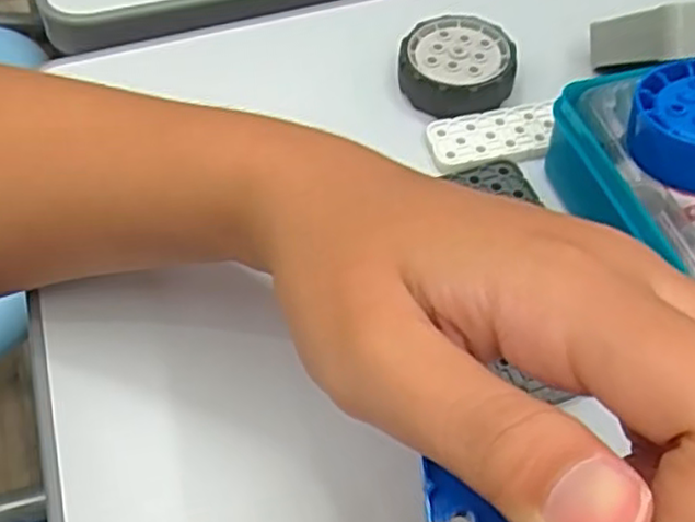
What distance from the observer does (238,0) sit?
0.37 m

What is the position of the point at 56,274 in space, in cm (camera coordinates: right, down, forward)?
(-9.6, 0.4, 26.0)

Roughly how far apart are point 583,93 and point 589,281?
165 mm

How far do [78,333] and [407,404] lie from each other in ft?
0.58

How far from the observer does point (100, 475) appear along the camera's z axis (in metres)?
0.25

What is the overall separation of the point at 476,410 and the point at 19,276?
0.620 ft

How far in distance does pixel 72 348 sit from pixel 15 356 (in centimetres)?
77.2

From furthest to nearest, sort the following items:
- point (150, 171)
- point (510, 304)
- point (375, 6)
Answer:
point (375, 6) > point (150, 171) > point (510, 304)

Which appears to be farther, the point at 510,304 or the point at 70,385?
the point at 70,385

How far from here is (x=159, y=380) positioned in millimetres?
266

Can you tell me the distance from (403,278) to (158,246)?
0.11 metres

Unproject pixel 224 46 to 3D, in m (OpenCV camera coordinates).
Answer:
(-0.058, -0.102, 0.375)

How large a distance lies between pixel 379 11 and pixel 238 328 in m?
0.19

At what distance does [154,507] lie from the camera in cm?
24.3

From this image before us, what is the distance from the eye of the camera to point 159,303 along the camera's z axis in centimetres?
28.4

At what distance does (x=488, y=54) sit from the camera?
1.048 feet

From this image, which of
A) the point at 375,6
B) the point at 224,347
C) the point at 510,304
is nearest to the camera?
the point at 510,304

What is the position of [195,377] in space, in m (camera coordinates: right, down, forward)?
(-0.052, 0.039, 0.266)

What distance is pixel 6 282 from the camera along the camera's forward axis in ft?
0.88

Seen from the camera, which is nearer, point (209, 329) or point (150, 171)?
point (150, 171)

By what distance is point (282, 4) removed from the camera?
36.9 cm

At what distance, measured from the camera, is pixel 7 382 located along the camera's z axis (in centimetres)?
96.9

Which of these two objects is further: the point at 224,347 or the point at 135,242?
the point at 224,347
